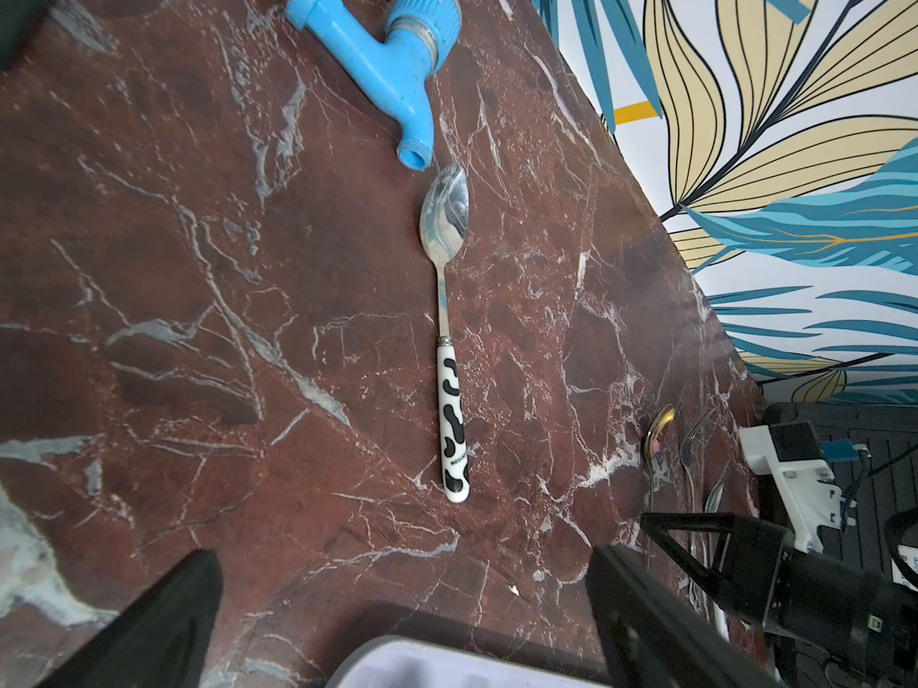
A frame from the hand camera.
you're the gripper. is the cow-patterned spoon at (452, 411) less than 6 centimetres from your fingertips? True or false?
false
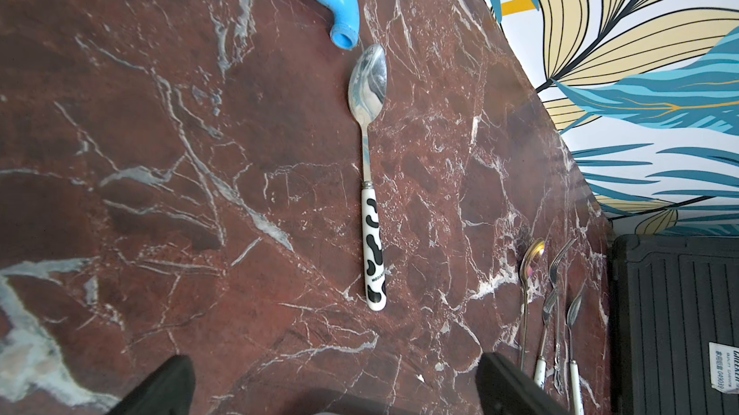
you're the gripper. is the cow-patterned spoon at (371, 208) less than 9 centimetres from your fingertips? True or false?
false
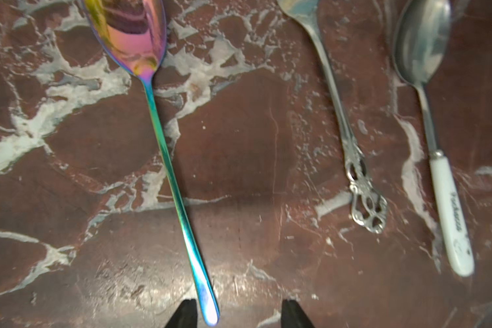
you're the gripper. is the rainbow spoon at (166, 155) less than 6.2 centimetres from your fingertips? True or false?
false
